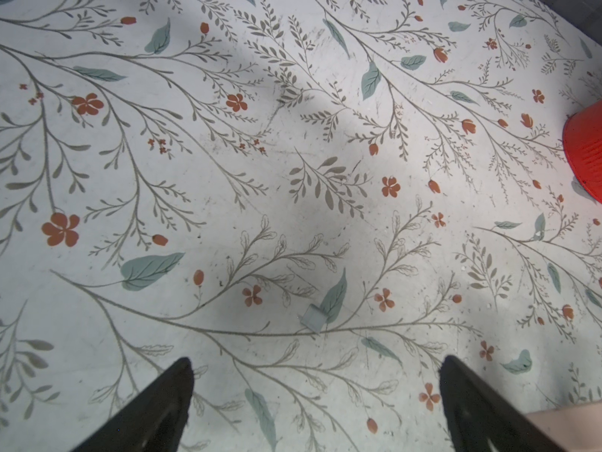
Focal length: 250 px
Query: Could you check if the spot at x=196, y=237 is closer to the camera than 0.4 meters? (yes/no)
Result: Yes
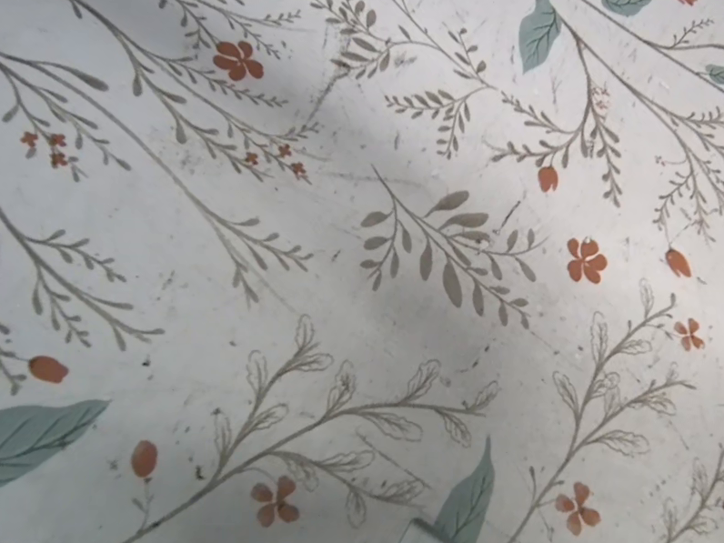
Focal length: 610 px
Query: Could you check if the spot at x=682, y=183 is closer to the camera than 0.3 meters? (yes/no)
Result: Yes
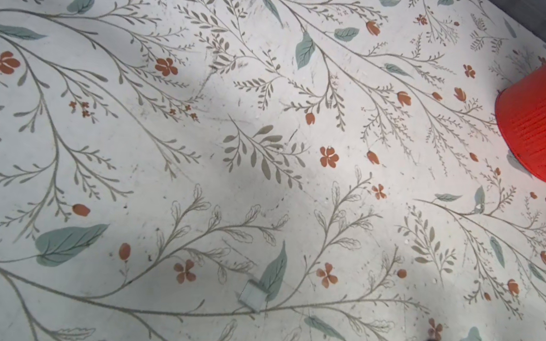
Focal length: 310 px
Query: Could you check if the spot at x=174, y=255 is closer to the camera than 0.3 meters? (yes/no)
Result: Yes
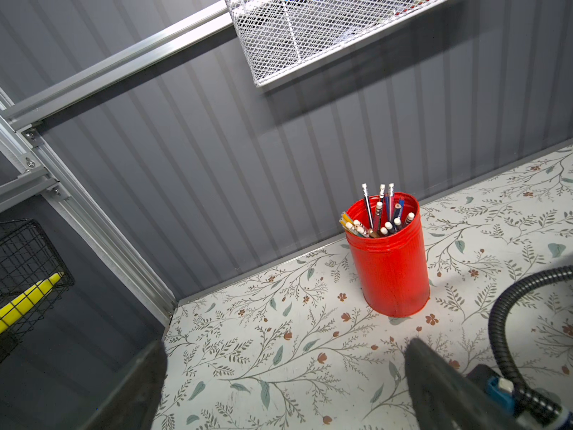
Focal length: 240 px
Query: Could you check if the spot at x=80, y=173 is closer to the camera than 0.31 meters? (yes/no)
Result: No
